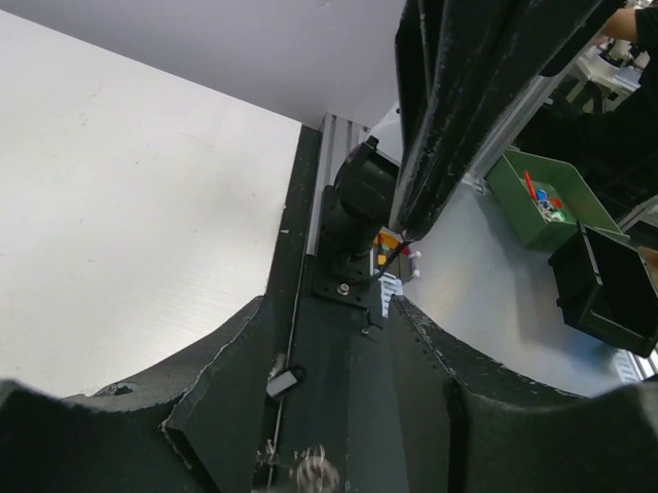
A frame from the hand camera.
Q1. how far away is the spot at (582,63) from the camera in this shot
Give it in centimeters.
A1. 175.7 centimeters.

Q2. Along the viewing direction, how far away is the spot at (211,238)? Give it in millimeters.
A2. 498 millimeters.

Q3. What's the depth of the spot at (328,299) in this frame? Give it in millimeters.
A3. 496 millimeters.

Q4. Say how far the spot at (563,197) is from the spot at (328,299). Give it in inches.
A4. 25.1 inches.

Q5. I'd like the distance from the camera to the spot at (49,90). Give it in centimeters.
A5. 56.4 centimeters.

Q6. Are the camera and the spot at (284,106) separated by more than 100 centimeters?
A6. No.

